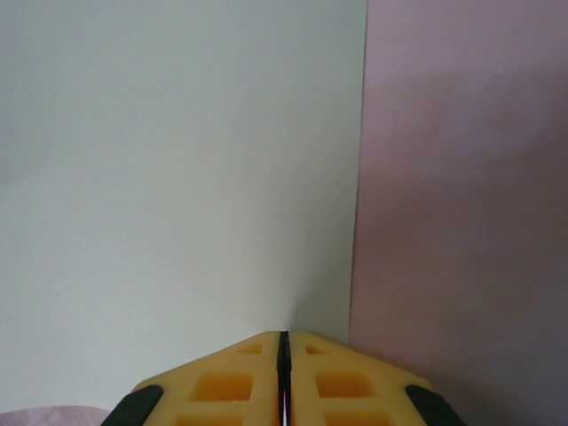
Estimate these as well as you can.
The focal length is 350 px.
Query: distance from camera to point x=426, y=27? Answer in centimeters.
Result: 6.2cm
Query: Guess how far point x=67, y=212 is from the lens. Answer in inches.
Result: 5.7in
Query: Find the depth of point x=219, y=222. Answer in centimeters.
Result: 10.5cm
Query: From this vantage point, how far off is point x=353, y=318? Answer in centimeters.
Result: 8.2cm
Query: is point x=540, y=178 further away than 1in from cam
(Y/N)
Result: Y
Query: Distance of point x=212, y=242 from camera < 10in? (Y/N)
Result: Y
